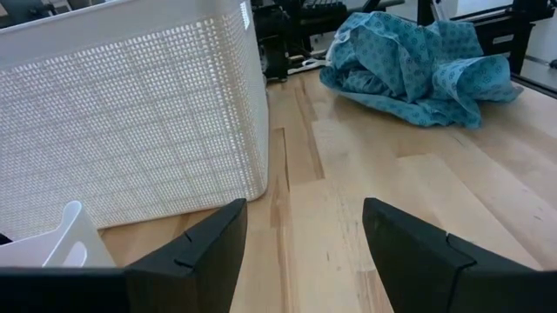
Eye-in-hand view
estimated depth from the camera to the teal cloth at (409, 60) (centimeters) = 37
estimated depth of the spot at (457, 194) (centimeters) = 27
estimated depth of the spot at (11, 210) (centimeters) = 31
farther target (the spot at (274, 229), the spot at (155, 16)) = spot at (274, 229)
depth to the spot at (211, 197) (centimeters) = 31
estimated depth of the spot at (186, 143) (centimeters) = 27
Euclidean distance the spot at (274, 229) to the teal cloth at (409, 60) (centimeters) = 28
